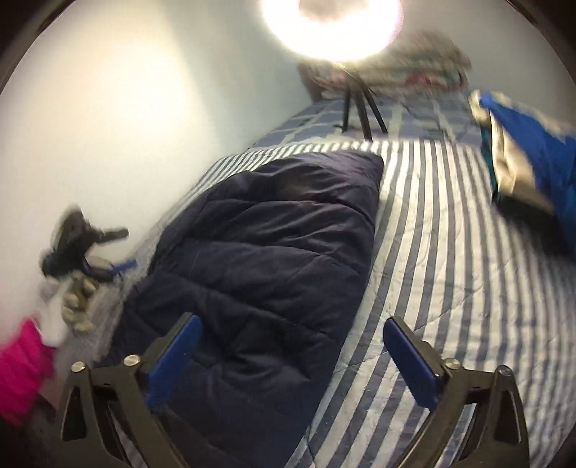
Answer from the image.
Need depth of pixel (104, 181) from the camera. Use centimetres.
About 36.0 centimetres.
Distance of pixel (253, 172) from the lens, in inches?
About 10.3 inches.
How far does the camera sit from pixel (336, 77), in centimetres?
About 78.1 centimetres.
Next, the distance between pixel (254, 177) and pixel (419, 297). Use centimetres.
About 21.9 centimetres.
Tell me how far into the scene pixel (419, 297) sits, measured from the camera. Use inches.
About 6.8 inches.
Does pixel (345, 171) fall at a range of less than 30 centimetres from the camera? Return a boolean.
True
